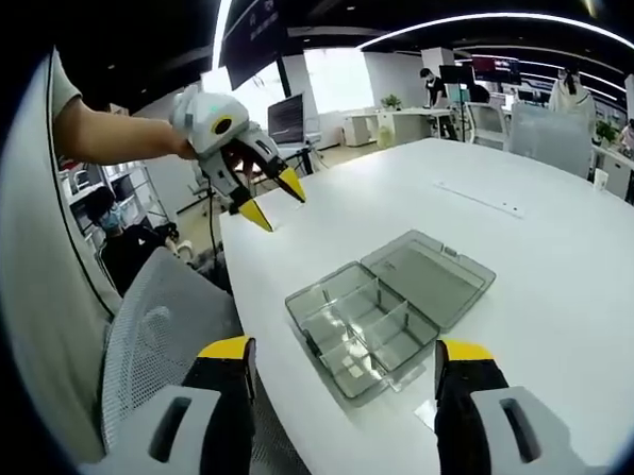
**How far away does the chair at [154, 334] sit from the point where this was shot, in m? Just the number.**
0.224

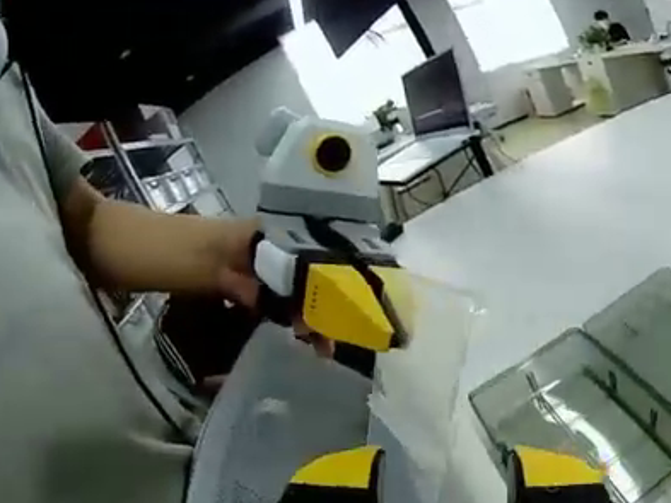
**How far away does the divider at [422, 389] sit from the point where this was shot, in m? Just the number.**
0.105

